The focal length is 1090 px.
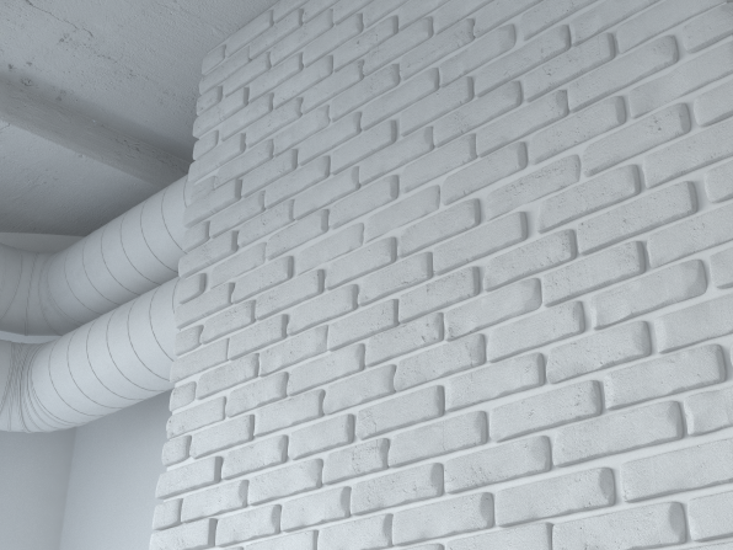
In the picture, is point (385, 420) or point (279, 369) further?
point (279, 369)

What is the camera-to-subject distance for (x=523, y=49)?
226 cm

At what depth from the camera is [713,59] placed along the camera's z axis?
190cm

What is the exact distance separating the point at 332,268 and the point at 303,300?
122 mm

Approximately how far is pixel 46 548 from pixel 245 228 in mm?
1975

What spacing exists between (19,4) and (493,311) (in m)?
1.83

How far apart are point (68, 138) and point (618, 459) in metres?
2.37

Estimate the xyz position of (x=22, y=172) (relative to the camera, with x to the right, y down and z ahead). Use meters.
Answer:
(-1.19, -0.35, 3.72)

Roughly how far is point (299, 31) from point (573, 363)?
1.41 m

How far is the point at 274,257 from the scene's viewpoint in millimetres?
2707

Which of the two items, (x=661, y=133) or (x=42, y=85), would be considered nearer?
(x=661, y=133)

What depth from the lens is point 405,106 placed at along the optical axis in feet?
8.21

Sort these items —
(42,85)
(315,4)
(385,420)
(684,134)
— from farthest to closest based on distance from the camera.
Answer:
(42,85) > (315,4) > (385,420) > (684,134)

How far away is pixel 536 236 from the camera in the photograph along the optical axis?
82.2 inches

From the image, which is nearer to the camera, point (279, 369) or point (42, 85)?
point (279, 369)

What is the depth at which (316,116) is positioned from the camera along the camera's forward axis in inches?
108

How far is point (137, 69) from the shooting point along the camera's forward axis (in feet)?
11.2

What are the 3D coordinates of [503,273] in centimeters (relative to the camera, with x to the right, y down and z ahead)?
(26, 0, 210)

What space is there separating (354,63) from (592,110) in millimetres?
806

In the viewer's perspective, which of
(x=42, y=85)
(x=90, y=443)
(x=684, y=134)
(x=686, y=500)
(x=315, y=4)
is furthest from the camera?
(x=90, y=443)

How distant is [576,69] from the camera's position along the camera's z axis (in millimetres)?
2127

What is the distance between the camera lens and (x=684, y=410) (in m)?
1.75

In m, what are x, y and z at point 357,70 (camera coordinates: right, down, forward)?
(-0.02, -0.51, 2.67)
